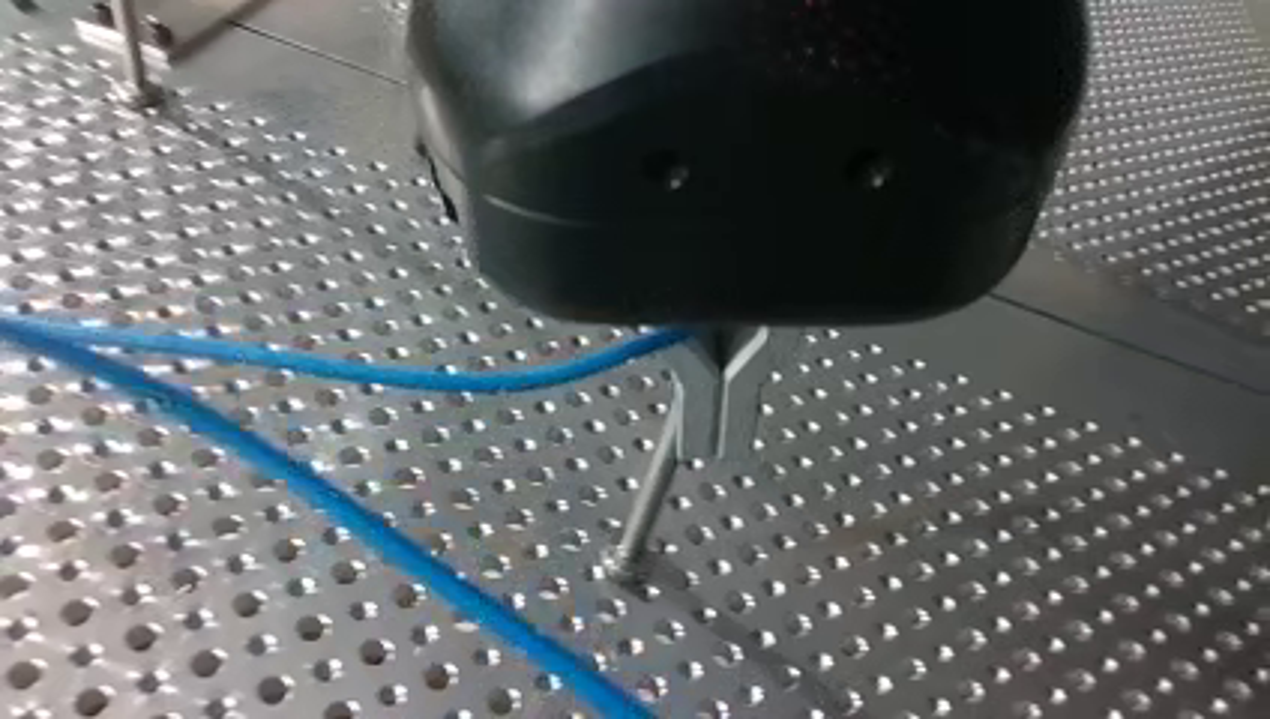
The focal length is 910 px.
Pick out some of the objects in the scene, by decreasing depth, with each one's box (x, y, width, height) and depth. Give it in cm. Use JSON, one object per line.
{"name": "silver metal post", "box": [111, 0, 51, 108], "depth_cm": 40.8}
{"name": "silver metal post", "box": [605, 392, 78, 189], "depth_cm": 29.5}

